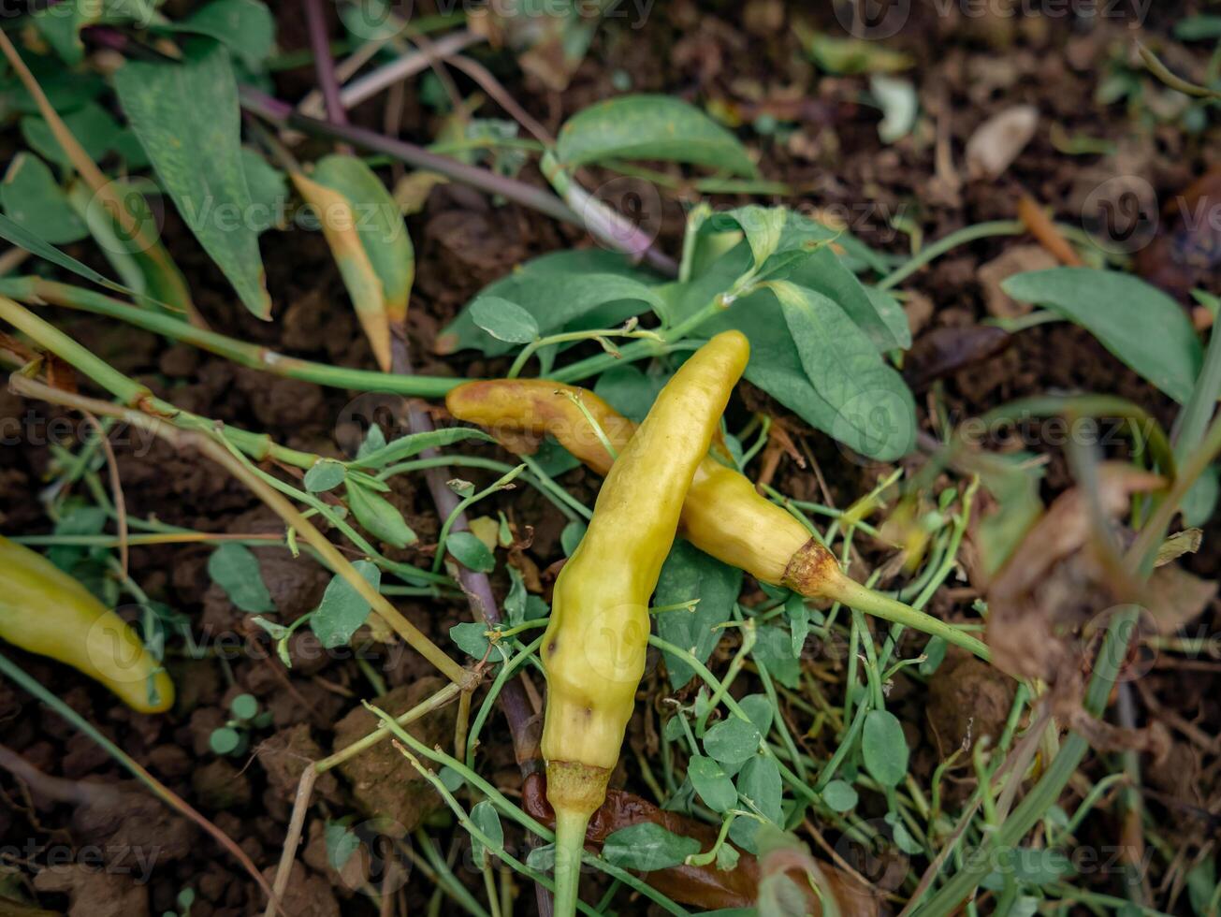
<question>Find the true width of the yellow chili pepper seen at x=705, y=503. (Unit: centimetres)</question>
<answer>About 1.0 centimetres</answer>
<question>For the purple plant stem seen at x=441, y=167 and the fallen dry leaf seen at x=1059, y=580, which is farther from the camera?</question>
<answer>The purple plant stem</answer>
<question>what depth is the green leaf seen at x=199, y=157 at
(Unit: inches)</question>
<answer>About 7.5 inches</answer>
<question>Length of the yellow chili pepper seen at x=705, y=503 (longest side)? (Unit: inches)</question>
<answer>About 3.2 inches</answer>
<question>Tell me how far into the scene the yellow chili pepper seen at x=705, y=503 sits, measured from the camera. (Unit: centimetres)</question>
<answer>About 16.7 centimetres</answer>
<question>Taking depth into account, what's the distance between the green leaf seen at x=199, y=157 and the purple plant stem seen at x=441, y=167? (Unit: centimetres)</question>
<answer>About 4.0 centimetres</answer>
